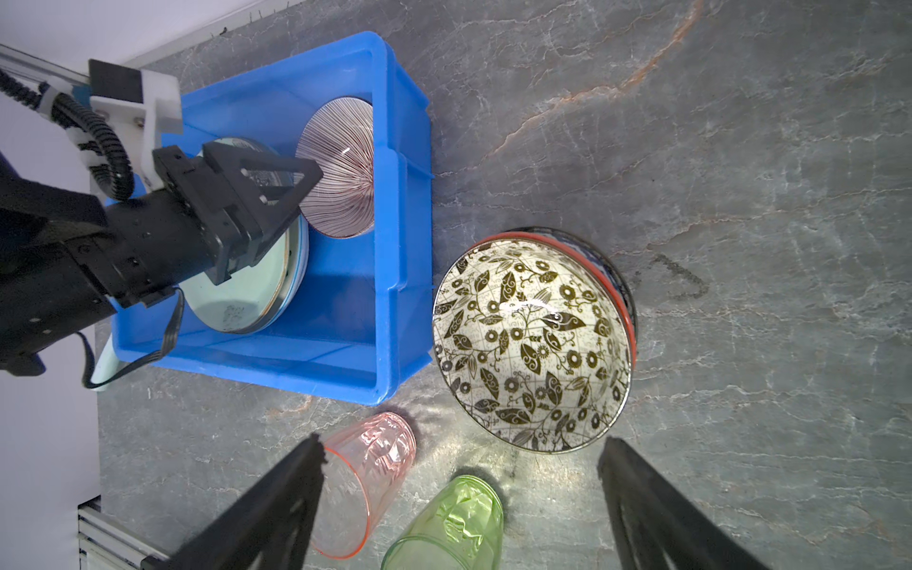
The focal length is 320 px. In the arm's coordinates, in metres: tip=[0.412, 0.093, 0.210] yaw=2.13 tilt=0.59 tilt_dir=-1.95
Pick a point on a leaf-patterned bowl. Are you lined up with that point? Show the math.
Leaf-patterned bowl: pixel (533, 349)
Spot straight below the gripper: (531, 350)
Offset right in the image ≈ 0.001 m
Offset up in the image ≈ 0.000 m
Image right, in the arm's axes = (cos(yaw), sin(yaw)) = (cos(2.13), sin(2.13)) = (-0.531, 0.848)
Image up, in the arm's axes = (-sin(yaw), cos(yaw)) = (-0.848, -0.531)
Move = offset right × image right + offset up × image up = 0.001 × (-0.531, 0.848) + 0.000 × (-0.848, -0.531) = (-0.001, 0.001) m
New position = tip + move = (0.412, 0.093) + (-0.001, 0.001) = (0.411, 0.094) m
Distance to move = √((-0.001)² + 0.001²) = 0.001 m
Lined up (within 0.02 m)? 0.001 < 0.02, so yes
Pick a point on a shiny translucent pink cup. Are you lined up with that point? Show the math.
Shiny translucent pink cup: pixel (372, 450)
Spot straight below the gripper: (531, 350)
Offset right in the image ≈ -0.132 m
Offset up in the image ≈ -0.088 m
Image right, in the arm's axes = (cos(yaw), sin(yaw)) = (cos(2.13), sin(2.13)) = (-0.531, 0.848)
Image up, in the arm's axes = (-sin(yaw), cos(yaw)) = (-0.848, -0.531)
Move = offset right × image right + offset up × image up = -0.132 × (-0.531, 0.848) + (-0.088) × (-0.848, -0.531) = (0.145, -0.065) m
New position = tip + move = (0.412, 0.093) + (0.145, -0.065) = (0.557, 0.028) m
Distance to move = √(0.145² + (-0.065)²) = 0.159 m
Lined up (within 0.02 m)? 0.159 ≥ 0.02, so no
